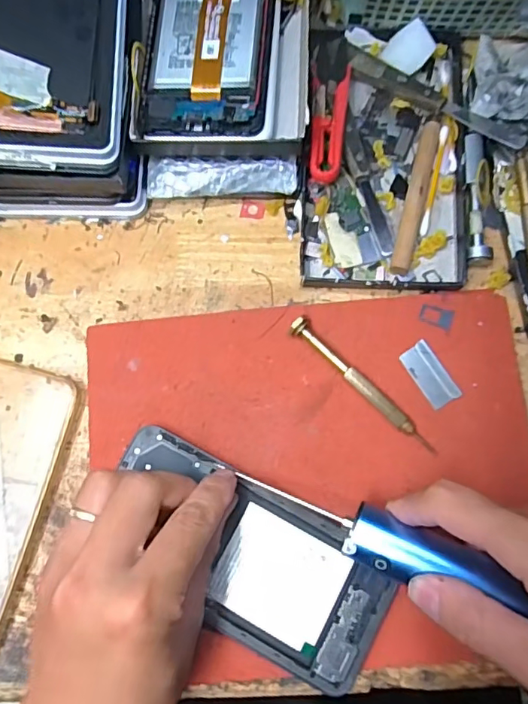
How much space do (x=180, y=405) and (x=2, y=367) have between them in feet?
0.366

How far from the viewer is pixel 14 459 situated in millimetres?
312

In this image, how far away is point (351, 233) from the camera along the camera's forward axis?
32.5cm

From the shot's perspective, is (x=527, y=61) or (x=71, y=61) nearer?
(x=71, y=61)

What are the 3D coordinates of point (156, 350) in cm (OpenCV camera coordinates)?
(-6.4, -0.1, 31.8)

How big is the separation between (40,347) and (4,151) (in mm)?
113

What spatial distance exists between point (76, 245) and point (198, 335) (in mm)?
100

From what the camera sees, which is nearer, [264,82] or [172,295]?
[264,82]

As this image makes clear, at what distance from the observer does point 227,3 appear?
30.4 centimetres

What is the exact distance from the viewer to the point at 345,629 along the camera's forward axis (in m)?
0.279

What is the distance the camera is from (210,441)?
12.15 inches

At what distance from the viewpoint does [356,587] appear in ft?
0.927

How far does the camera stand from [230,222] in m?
0.338

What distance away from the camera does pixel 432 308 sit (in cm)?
31.7

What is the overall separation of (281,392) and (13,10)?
0.263 meters

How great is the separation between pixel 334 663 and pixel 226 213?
0.870ft

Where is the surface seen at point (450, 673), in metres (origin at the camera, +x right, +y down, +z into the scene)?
(0.101, 0.173, 0.286)

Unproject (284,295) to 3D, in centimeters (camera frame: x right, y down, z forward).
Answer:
(1.3, -3.5, 32.8)

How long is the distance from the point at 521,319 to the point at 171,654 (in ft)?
0.861

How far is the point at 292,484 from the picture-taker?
0.302 metres

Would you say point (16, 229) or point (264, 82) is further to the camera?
point (16, 229)
